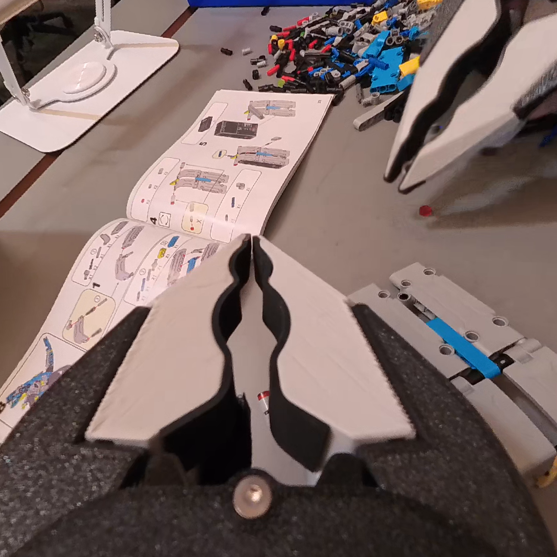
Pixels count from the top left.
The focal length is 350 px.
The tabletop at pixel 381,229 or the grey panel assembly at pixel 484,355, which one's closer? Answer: grey panel assembly
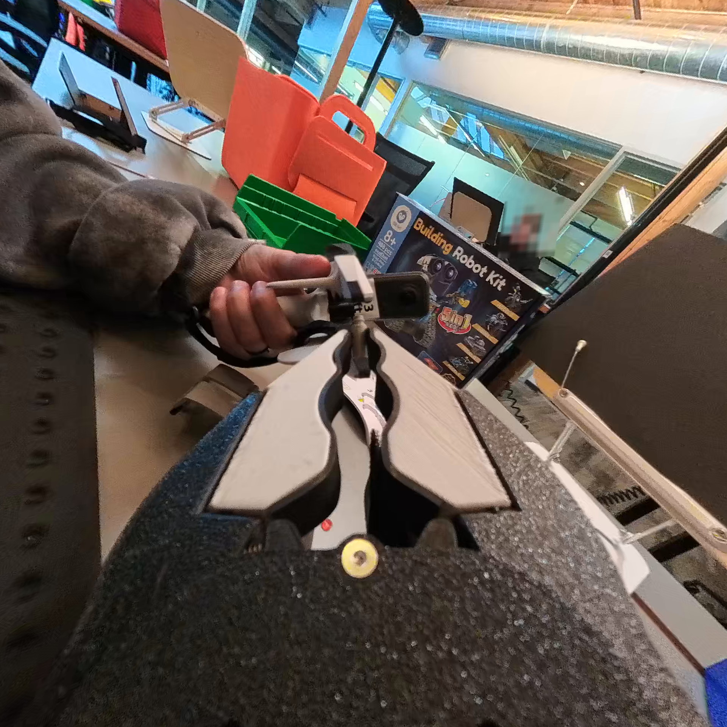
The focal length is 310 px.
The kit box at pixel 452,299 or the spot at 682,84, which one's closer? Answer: kit box at pixel 452,299
